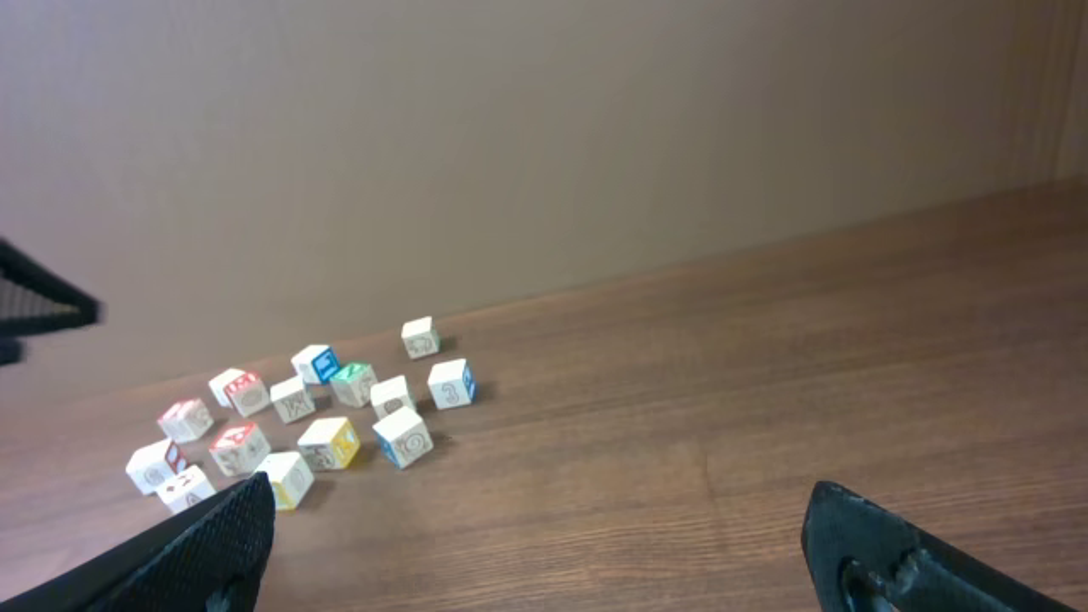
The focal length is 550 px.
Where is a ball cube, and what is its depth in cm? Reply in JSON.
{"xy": [157, 461], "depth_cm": 45.7}
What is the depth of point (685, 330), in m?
0.483
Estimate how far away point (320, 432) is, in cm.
42.7
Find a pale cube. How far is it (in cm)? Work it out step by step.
Location: (187, 490)
Edges: (165, 502), (206, 477)
Apparent span = √((206 − 165)² + (502 − 477)²) = 48 px
Actual span ≈ 3.5 cm
Distance from the camera = focal length × actual span / apparent span = 550 × 3.5 / 48 = 40.1 cm
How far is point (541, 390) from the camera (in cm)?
45.7
